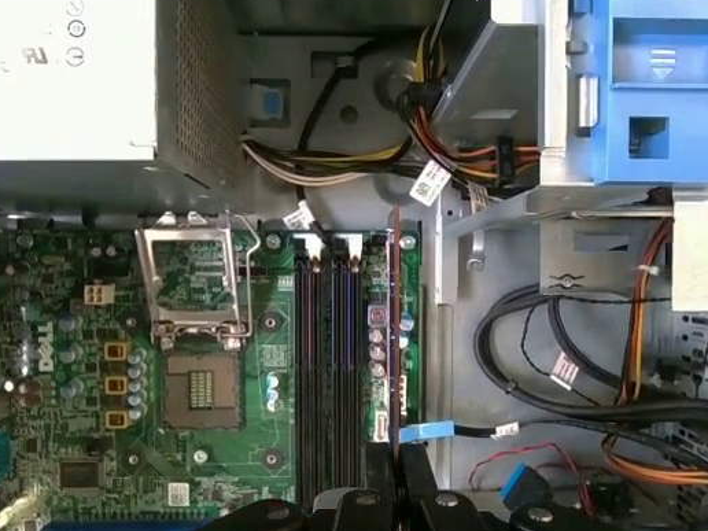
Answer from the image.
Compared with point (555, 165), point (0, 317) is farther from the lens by 139 millimeters.
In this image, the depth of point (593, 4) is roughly 148 millimeters.
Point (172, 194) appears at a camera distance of 215 millimeters.
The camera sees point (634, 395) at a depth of 268 millimeters.
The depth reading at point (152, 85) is 149 millimeters.
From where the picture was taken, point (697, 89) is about 141 millimeters away.
